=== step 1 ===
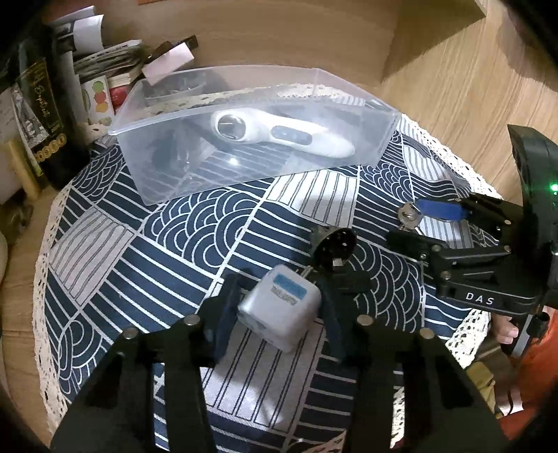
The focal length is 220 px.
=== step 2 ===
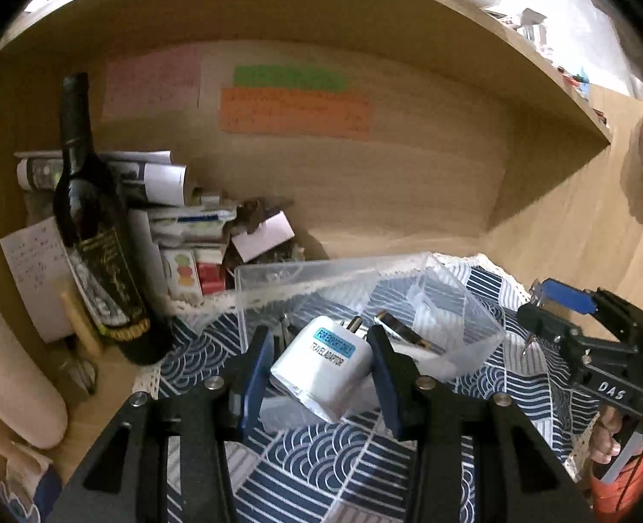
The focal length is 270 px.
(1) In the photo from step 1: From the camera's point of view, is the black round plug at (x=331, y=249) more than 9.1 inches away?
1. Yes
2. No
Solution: 2
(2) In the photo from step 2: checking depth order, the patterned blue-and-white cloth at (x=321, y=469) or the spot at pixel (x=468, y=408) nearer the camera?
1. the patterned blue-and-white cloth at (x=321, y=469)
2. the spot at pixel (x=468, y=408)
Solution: 2
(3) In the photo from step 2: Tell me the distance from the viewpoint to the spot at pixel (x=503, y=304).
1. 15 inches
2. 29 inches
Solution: 1
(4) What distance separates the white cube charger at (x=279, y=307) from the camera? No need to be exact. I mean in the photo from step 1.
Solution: 4 inches
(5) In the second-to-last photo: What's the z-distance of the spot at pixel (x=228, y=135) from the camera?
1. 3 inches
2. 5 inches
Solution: 2
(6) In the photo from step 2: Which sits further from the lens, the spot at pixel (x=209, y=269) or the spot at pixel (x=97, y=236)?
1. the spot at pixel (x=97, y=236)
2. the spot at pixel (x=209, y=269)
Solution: 2
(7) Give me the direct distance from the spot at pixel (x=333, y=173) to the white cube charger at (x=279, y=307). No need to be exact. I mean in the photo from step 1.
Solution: 6 inches
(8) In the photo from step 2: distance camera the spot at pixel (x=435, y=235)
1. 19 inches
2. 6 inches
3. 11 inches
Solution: 1
